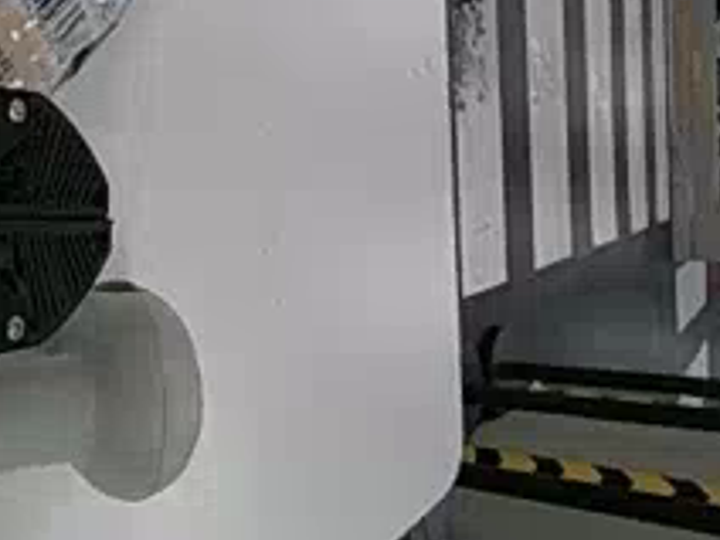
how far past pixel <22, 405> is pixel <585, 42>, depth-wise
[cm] 354.7 cm
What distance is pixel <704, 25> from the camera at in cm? 682.6 cm
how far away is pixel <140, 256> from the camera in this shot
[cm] 31.0 cm
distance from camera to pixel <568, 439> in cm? 240.3 cm
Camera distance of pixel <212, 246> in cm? 34.7 cm
